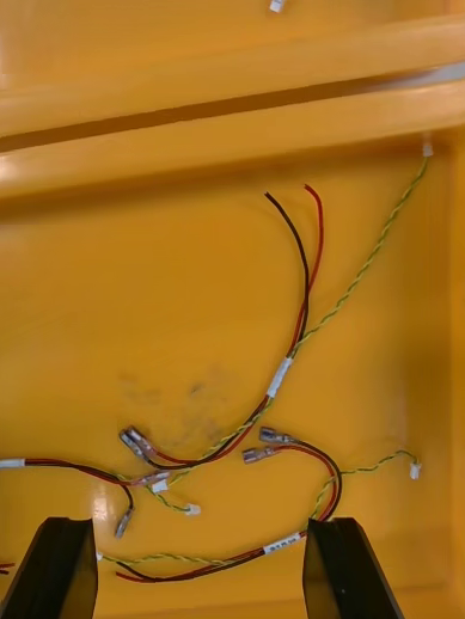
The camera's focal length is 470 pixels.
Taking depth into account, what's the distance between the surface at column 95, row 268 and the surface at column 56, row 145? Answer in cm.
8.6
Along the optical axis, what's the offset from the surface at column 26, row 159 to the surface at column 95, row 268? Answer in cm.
7.7
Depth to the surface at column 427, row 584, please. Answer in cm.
30.4
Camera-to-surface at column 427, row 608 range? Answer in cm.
29.5
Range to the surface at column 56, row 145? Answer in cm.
15.8
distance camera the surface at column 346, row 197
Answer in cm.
23.1
